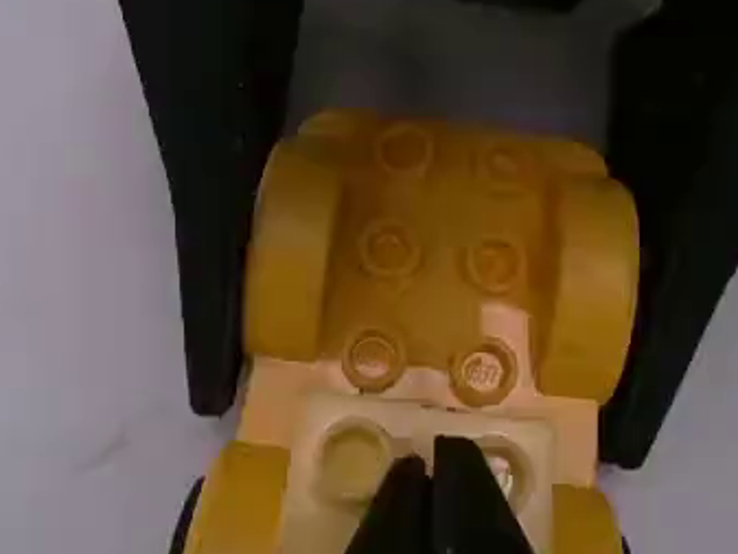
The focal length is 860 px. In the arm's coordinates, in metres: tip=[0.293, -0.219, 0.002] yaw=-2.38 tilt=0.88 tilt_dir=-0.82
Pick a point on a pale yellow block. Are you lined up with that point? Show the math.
Pale yellow block: pixel (355, 463)
Spot straight below the gripper: (430, 516)
Error right in the image ~ -0.009 m
Error up in the image ~ 0.005 m
Image right, in the arm's axes = (cos(yaw), sin(yaw)) = (cos(-2.38), sin(-2.38)) = (-0.724, -0.690)
Image up, in the arm's axes = (-sin(yaw), cos(yaw)) = (0.690, -0.724)
Move = error right * image right + error up * image up = -0.009 * (-0.724, -0.690) + 0.005 * (0.690, -0.724) = (0.010, 0.003) m
New position = tip + move = (0.293, -0.219) + (0.010, 0.003) = (0.303, -0.216) m
Distance to move = sqrt(0.010**2 + 0.003**2) = 0.010 m
Lined up (within 0.02 m)? 0.010 < 0.02, so yes
